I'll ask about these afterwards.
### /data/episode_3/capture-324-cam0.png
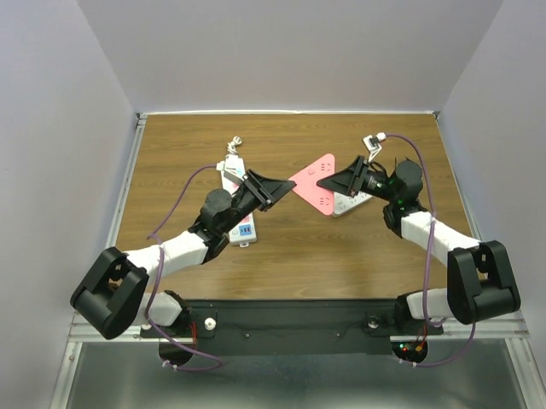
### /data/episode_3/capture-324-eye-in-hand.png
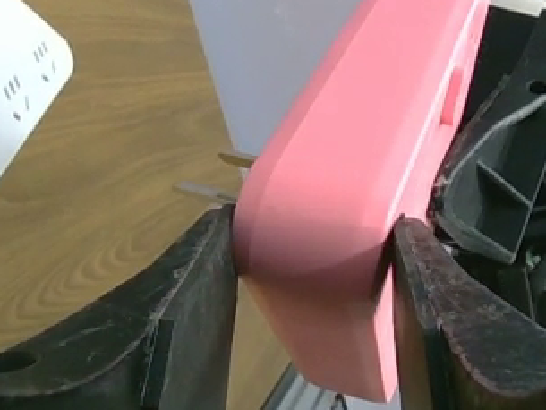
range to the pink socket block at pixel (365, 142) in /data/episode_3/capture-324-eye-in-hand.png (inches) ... 5.6
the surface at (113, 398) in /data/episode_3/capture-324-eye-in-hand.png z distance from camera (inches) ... 2.7
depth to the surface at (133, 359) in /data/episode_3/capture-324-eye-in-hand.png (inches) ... 3.2
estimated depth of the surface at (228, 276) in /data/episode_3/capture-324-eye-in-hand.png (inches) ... 5.1
